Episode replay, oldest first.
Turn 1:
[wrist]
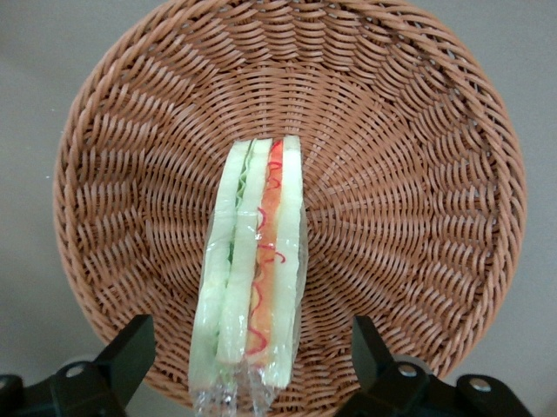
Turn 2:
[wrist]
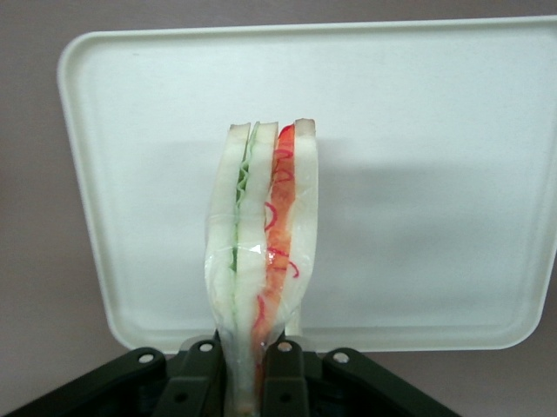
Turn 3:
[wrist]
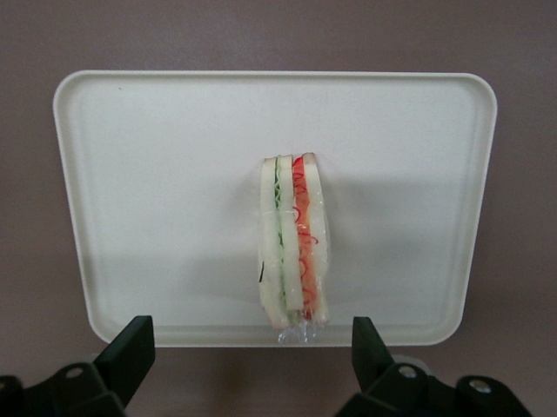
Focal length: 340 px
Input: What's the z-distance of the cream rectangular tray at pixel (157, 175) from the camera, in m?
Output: approx. 0.309 m
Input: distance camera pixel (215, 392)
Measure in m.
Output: approx. 0.376 m
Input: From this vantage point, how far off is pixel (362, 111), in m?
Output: approx. 0.297 m
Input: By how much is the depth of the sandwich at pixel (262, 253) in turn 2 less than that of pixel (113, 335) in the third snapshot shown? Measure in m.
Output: 0.211 m
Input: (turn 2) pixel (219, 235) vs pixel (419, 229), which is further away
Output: pixel (419, 229)
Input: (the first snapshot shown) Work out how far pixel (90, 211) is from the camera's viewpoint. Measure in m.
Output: approx. 0.228 m
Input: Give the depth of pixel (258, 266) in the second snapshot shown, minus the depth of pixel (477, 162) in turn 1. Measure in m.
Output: -0.069 m
